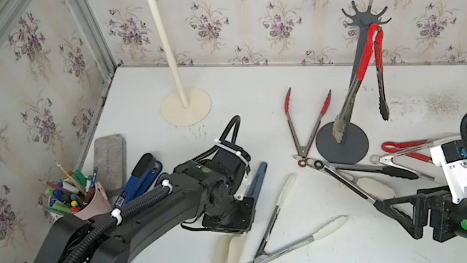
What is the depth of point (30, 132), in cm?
90.5
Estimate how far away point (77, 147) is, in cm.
109.6
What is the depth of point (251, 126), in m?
1.087
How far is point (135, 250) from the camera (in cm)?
48.0
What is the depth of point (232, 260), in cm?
82.3
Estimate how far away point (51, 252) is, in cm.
44.4
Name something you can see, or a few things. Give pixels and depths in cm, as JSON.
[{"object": "cream tipped steel tongs", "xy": [261, 256], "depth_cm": 84.5}, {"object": "grey whiteboard eraser", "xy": [109, 152], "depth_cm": 99.6}, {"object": "red tipped steel tongs", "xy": [302, 149], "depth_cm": 102.5}, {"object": "cream utensil rack stand", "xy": [182, 106], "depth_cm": 112.1}]
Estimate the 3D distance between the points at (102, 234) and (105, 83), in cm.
89.1
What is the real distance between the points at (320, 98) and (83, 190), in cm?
63.5
